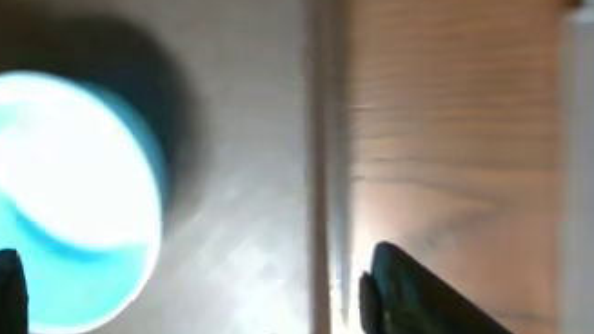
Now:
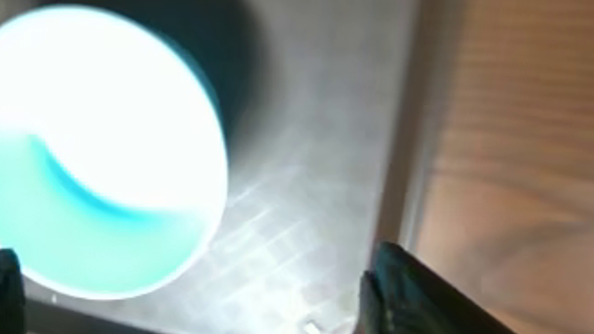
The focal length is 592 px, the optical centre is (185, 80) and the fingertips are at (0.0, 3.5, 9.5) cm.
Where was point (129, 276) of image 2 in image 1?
[94, 309]
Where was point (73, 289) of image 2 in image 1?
[51, 327]
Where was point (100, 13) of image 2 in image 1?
[36, 77]
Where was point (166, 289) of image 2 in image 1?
[133, 318]
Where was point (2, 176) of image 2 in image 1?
out of view
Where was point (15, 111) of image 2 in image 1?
out of view
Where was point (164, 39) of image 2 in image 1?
[97, 91]
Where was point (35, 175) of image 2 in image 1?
[3, 227]
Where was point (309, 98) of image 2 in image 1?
[233, 125]
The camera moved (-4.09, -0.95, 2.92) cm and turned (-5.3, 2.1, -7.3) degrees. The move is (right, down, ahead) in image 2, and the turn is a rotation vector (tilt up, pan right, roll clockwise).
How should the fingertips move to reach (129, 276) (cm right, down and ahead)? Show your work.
Same point in image 1: (94, 309)
Lens distortion: small
Without the rotation = (94, 309) rotated by (5.3, -2.1, 7.3) degrees = (50, 235)
Shift in x = 50 − 129 = -79 px
Pixels from centre = 50 − 185 = -135 px
Depth = (focal length × move right − pixels from centre × move ahead) ÷ shift = (592 × (-4.09) − (-135) × 2.92) ÷ (-79) = (-2421.28 − (-394.2)) ÷ (-79) = -2027.08 ÷ (-79) = 25.7 cm
Right of the camera = (x − centre x) × depth ÷ focal length = (129 − 185) × 25.7 ÷ 592 = -2.4 cm
Down from the camera = (y − centre y) × depth ÷ focal length = (276 − 80) × 25.7 ÷ 592 = 8.5 cm
From the fingertips = (right, down, depth) − fingertips = (-2.4, 8.5, 25.7) − (0.0, 3.5, 9.5) = (-2.4, 5.0, 16.2) cm
Would the fingertips close on that exact spot? no
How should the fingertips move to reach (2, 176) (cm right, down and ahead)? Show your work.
Same point in image 1: out of view, so can't triangulate
Depth ≈ 27.2 cm
Right of the camera = (x − centre x) × depth ÷ focal length = (2 − 185) × 27.2 ÷ 592 = -8.4 cm
Down from the camera = (y − centre y) × depth ÷ focal length = (176 − 80) × 27.2 ÷ 592 = 4.4 cm
From the fingertips = (right, down, depth) − fingertips = (-8.4, 4.4, 27.2) − (0.0, 3.5, 9.5) = (-8.4, 0.9, 17.7) cm
Would the fingertips close on that exact spot? no
